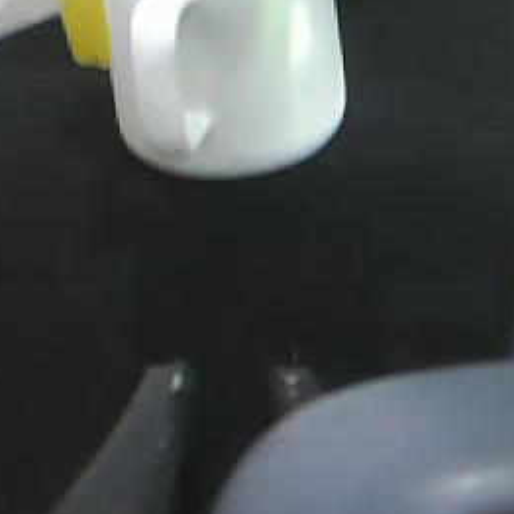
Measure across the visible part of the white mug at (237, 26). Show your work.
Actual size ≈ 8.1 cm
Edge pixels: (111, 38), (338, 18)
Size in pixels = √((338 - 111)² + (38 - 18)²) = 228 px
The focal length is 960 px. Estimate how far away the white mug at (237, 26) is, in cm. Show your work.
Depth = focal length · actual size / size in pixels = 960 · 8.1 / 228 = 34.1 cm
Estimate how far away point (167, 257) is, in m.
0.297
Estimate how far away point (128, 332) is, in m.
0.268
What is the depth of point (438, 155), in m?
0.329
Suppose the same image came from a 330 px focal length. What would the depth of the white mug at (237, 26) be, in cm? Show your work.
Depth = focal length · actual size / size in pixels = 330 · 8.1 / 228 = 11.7 cm
